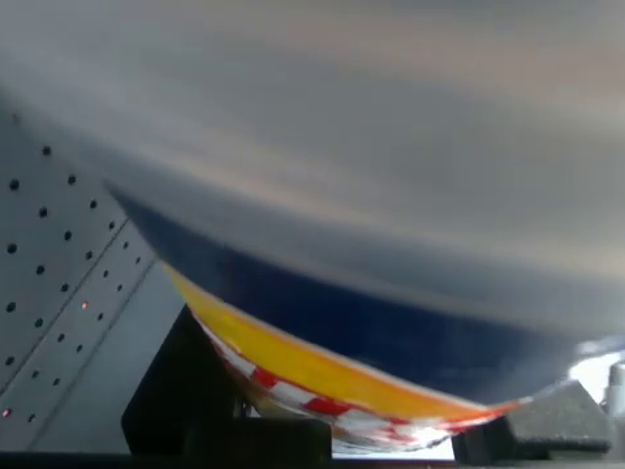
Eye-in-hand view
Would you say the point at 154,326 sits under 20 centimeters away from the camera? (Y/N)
N
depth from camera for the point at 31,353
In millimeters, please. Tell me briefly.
The point at 31,353 is at a depth of 251 millimeters.
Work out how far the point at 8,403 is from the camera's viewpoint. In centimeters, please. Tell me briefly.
The distance between the lens and the point at 8,403 is 24.5 centimeters.
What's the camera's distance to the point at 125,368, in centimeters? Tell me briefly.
In camera coordinates, the point at 125,368 has a depth of 30.1 centimeters.
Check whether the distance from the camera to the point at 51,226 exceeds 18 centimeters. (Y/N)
Y
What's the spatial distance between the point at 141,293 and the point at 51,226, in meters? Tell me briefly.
The straight-line distance between the point at 141,293 and the point at 51,226 is 0.107 meters.
